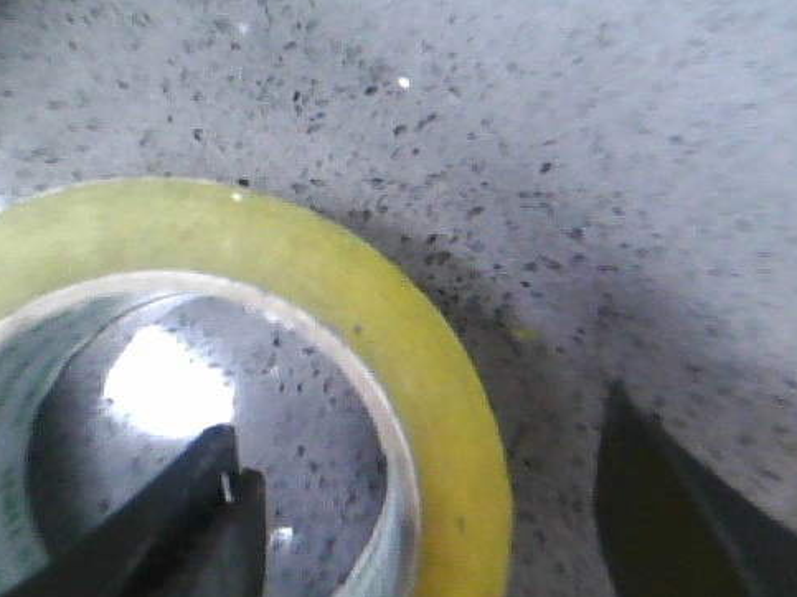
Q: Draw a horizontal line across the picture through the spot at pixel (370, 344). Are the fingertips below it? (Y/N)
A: Y.
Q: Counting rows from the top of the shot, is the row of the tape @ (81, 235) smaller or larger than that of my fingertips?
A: The row number is smaller for the tape @ (81, 235).
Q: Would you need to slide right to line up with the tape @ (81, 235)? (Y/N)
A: N
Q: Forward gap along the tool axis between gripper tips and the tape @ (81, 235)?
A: 0.021 m more.
